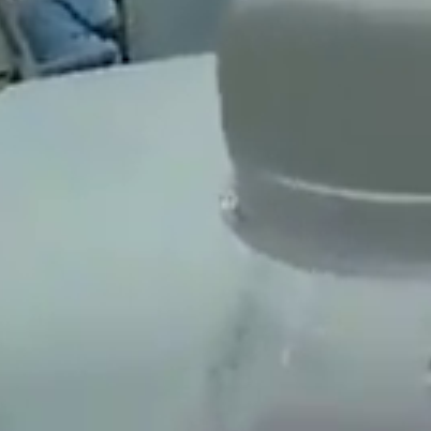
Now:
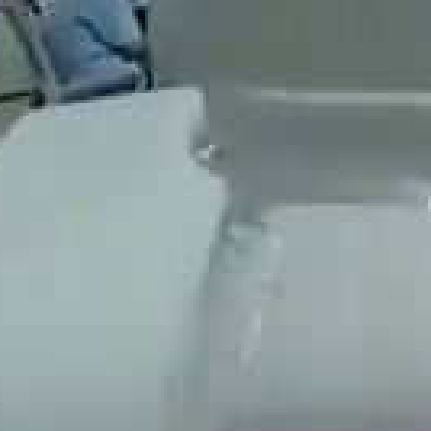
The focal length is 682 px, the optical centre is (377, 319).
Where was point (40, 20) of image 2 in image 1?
[16, 2]
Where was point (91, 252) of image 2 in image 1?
[70, 208]
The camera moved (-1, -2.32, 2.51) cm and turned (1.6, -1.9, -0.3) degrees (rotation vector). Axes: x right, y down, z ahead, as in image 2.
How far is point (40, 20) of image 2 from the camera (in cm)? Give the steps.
Same point in image 1: (16, 2)
Lens distortion: too large to triangulate
Depth ~ 200.6 cm
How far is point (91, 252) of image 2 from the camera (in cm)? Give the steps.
Same point in image 1: (70, 208)
Lens distortion: too large to triangulate
Depth ~ 43.9 cm
